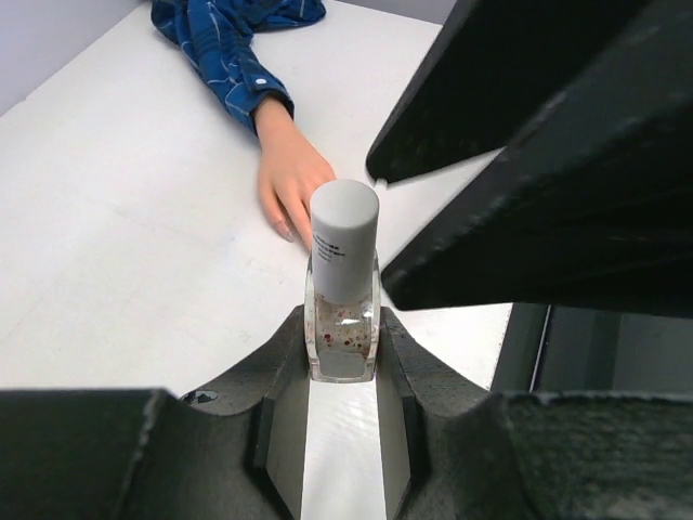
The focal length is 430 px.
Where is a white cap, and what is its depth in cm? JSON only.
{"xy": [344, 206], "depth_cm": 9.3}
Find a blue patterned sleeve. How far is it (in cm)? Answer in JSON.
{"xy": [212, 31], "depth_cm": 57.0}
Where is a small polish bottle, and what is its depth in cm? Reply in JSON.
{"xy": [342, 281], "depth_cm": 10.4}
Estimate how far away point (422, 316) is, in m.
0.421
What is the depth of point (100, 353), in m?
0.400
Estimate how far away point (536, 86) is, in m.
0.102
